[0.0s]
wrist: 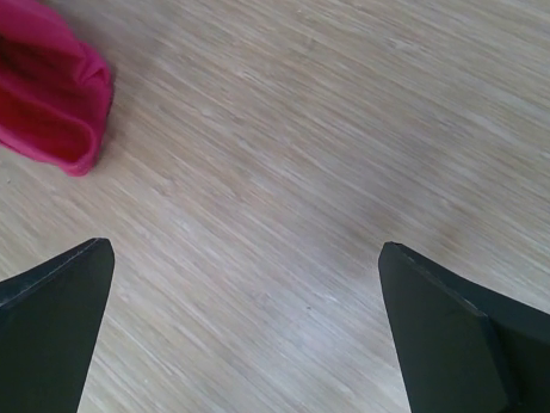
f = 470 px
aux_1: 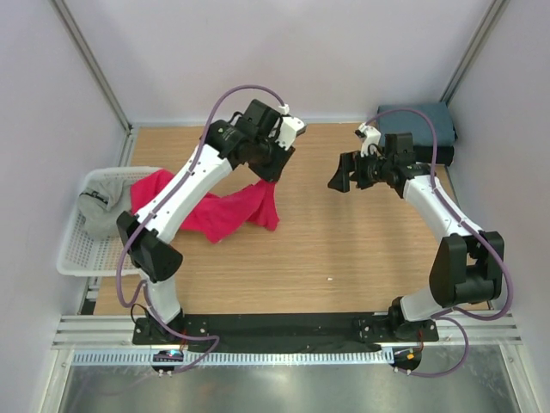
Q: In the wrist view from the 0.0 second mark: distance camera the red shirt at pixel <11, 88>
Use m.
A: around 0.33 metres
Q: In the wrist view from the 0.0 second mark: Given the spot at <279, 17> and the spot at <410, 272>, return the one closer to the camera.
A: the spot at <410, 272>
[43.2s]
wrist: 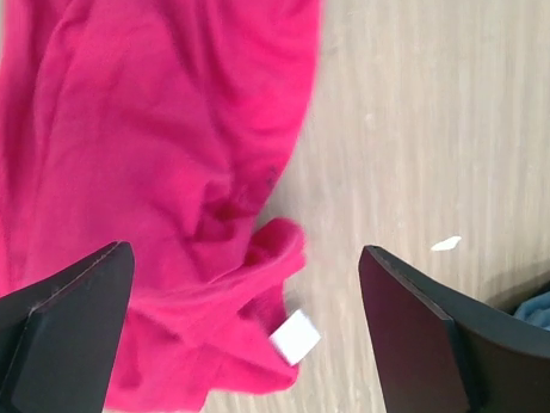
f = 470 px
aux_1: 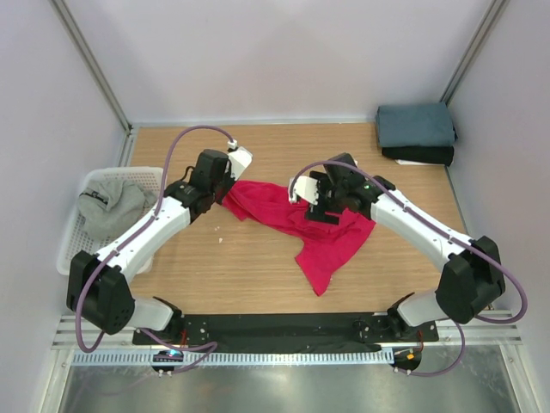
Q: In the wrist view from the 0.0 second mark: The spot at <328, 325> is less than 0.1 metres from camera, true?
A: no
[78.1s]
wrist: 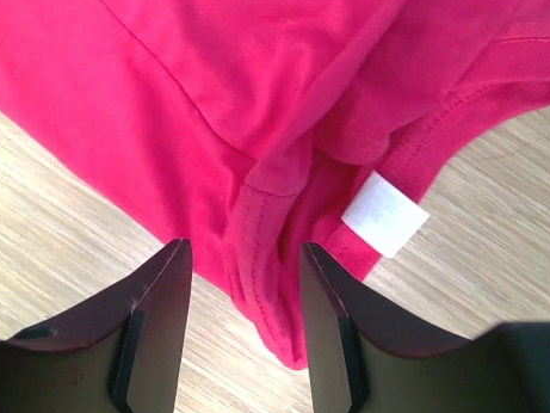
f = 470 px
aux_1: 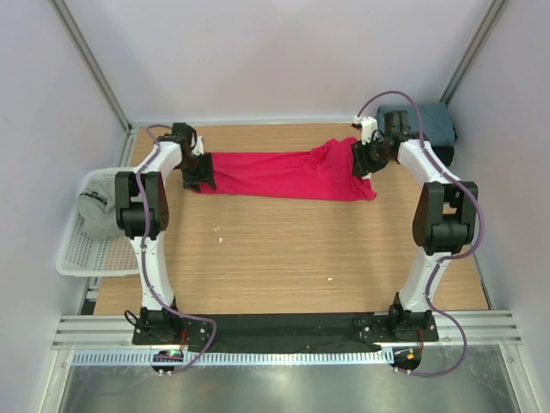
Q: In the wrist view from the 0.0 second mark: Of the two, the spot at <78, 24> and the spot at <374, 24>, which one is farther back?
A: the spot at <78, 24>
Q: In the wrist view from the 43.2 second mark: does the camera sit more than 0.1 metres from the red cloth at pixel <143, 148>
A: yes
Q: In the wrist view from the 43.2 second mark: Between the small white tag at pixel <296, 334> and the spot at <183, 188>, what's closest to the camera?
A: the spot at <183, 188>
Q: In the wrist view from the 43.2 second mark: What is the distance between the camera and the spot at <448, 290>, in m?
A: around 0.10 metres
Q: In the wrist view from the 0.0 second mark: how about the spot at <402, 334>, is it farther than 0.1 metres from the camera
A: yes
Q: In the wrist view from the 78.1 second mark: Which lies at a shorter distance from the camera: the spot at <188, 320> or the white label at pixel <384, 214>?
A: the white label at pixel <384, 214>
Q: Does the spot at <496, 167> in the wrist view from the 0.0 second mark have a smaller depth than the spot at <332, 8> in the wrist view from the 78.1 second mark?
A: no
